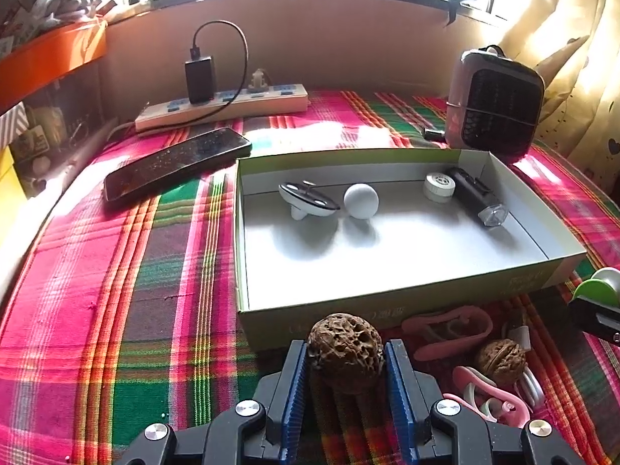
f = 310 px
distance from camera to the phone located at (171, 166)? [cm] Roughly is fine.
Roughly 26 centimeters.
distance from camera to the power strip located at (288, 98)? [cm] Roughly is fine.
Roughly 37 centimeters.
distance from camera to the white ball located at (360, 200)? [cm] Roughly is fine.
Roughly 22 centimeters.
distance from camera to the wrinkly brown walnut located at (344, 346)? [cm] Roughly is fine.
Roughly 11 centimeters.
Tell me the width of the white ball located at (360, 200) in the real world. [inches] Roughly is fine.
Roughly 1 inch.
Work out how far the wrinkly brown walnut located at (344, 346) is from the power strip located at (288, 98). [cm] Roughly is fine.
Roughly 38 centimeters.
